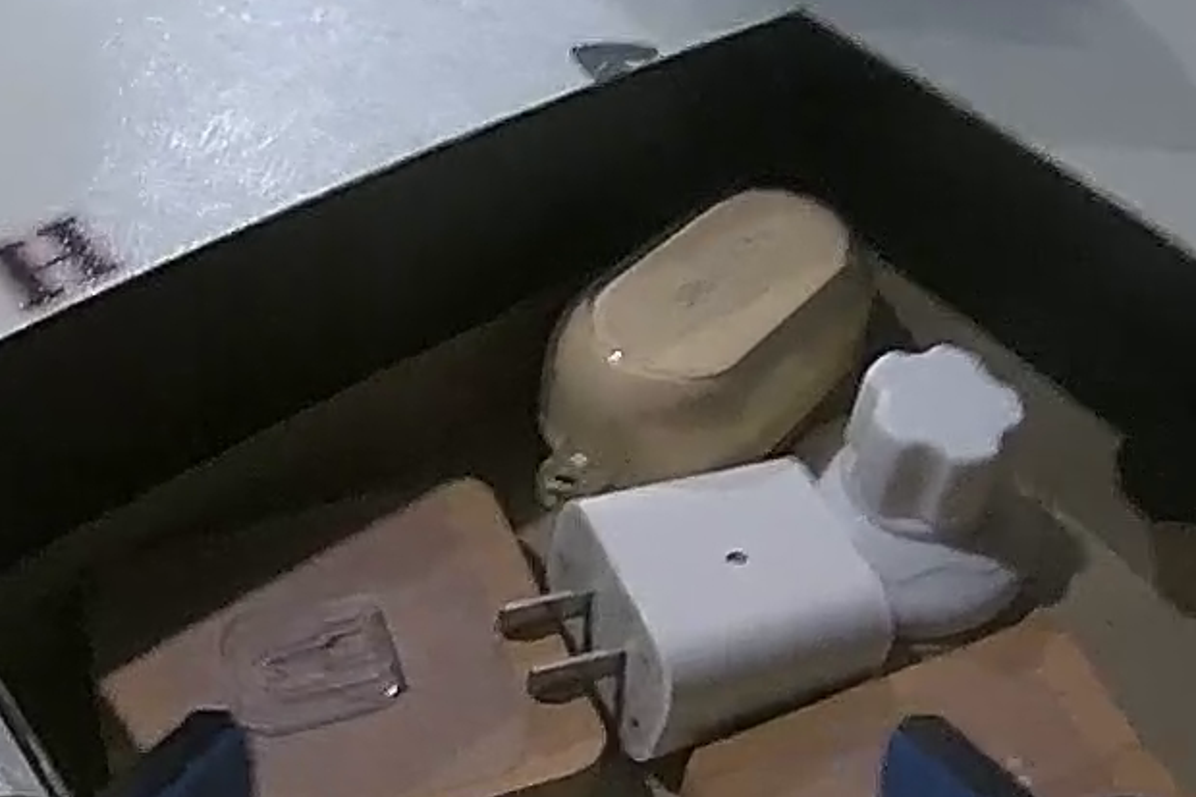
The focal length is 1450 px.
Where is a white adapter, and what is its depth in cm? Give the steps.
Location: (726, 587)
Edges: (583, 643), (851, 536)
Span in pixels = √((851 − 583)² + (643 − 536)²) = 289 px
True span ≈ 4.6 cm
Depth = focal length × true span / span in pixels = 1450 × 4.6 / 289 = 23.1 cm
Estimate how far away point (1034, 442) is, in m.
0.270
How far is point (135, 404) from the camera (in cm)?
21.8
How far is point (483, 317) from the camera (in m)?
0.262
